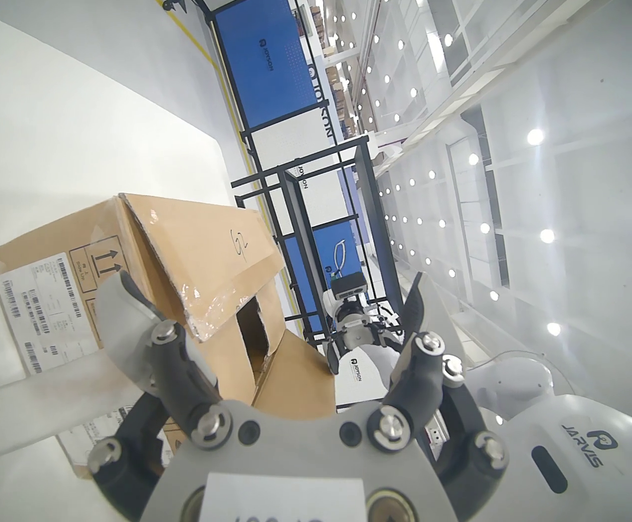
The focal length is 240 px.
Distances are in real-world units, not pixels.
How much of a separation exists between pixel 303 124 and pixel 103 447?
336.0 cm

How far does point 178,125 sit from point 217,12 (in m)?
3.661

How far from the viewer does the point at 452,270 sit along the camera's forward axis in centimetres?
574.4

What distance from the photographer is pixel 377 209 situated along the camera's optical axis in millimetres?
980

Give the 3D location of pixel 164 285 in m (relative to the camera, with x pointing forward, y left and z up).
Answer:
(0.158, 0.106, -0.017)

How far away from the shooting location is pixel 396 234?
6.900 metres

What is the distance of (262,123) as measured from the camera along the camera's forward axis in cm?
295.8

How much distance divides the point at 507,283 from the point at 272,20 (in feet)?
18.691

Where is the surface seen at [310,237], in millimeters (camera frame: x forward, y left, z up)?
(1291, 33, 126)

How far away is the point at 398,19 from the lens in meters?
4.474

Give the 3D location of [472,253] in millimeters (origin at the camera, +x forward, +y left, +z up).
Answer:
(5150, -3321, 169)

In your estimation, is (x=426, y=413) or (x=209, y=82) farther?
(x=209, y=82)

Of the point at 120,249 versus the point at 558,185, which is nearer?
the point at 120,249

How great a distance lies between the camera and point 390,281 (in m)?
1.120

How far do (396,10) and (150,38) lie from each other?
509.4cm

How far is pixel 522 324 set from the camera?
4.383m

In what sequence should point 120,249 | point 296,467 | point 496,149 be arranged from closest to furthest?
point 296,467 < point 120,249 < point 496,149

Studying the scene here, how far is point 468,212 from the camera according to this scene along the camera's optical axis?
504.0 cm

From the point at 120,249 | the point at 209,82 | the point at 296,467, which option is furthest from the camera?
the point at 209,82

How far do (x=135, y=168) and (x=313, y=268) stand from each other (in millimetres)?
816

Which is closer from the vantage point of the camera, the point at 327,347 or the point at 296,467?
the point at 296,467

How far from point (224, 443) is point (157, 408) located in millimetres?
46

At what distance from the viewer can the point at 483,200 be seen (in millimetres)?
4665
